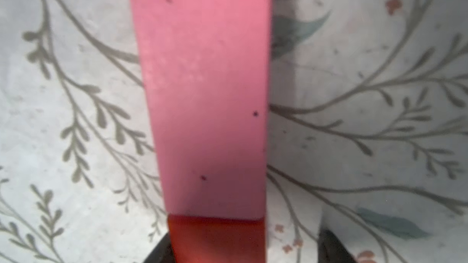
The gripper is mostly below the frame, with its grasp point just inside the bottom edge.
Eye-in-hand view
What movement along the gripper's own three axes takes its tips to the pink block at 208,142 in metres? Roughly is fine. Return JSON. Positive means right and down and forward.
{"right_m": -0.01, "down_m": -0.05, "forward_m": -0.01}
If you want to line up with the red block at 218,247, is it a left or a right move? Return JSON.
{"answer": "left"}
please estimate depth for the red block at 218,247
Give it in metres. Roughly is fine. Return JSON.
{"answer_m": 0.08}
